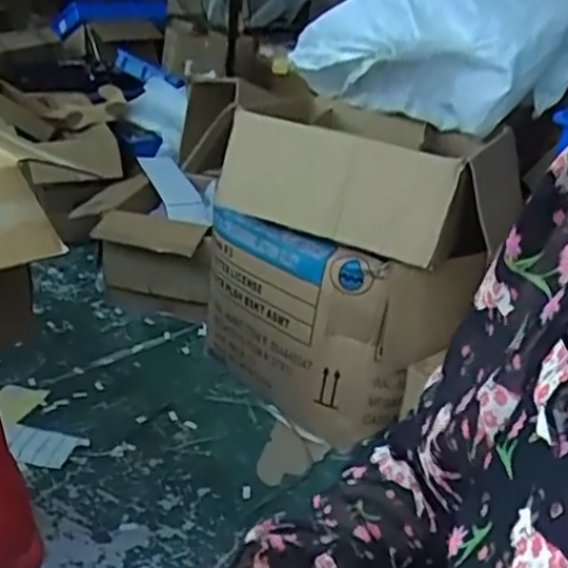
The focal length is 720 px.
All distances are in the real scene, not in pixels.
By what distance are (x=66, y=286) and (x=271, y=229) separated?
3.564 feet

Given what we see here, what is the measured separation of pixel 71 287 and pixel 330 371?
3.806ft

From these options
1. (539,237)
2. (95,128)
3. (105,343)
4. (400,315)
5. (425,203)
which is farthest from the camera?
(95,128)

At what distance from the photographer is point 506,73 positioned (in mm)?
1611

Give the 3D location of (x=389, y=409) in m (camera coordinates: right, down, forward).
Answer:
(0.243, 0.290, 1.666)

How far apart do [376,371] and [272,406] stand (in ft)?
1.048

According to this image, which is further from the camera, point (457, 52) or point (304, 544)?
point (457, 52)

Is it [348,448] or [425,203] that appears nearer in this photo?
[425,203]

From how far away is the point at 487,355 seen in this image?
331mm

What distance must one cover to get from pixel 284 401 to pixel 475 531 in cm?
155.4

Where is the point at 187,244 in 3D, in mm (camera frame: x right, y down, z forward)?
(-268, -109, 2016)

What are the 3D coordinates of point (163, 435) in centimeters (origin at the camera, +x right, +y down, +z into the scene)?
(-29.9, 37.7, 176.4)

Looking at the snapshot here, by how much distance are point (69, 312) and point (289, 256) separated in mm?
969

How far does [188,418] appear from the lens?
1.827 metres

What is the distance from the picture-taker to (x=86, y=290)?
94.86 inches

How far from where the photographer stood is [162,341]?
86.31 inches

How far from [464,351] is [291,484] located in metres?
1.343

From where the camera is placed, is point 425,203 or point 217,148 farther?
point 217,148

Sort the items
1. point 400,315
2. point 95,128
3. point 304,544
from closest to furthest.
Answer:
point 304,544, point 400,315, point 95,128

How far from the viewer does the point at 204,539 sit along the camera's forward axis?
1.467 metres

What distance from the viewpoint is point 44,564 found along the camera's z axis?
1365 millimetres

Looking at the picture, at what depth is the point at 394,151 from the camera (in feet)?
5.070

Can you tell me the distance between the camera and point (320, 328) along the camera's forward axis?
1688 millimetres
